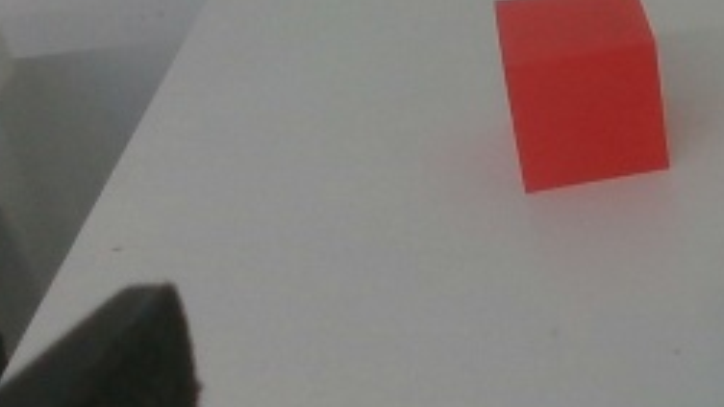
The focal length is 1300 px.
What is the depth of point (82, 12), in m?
0.68
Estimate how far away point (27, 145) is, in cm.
70.8
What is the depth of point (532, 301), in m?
0.40
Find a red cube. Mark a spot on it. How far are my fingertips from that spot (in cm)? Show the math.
Where the fingertips would meet: pixel (599, 370), depth ~ 11.9 cm
Red cube: pixel (578, 47), depth ~ 43.6 cm
Forward = object depth - fingertip depth = 43.6 - 11.9 = 31.7 cm
Right of the fingertips ~ 0.4 cm
Down from the fingertips ~ -2.5 cm
Straight-line distance = sqrt(forward**2 + right**2 + down**2) = sqrt(31.7**2 + 0.4**2 + (-2.5)**2) = 31.8 cm
